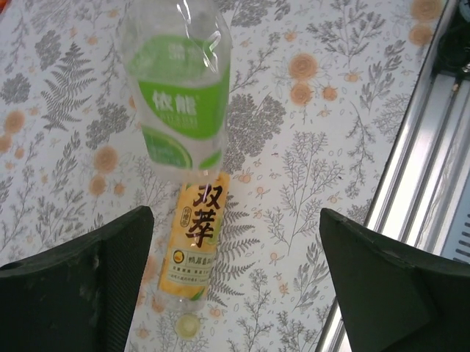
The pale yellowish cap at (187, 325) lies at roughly 38.4 cm from the camera.
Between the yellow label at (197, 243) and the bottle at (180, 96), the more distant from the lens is the yellow label.
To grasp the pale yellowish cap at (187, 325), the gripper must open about 2.8 cm.
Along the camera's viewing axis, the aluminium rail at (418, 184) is 35.8 cm out.
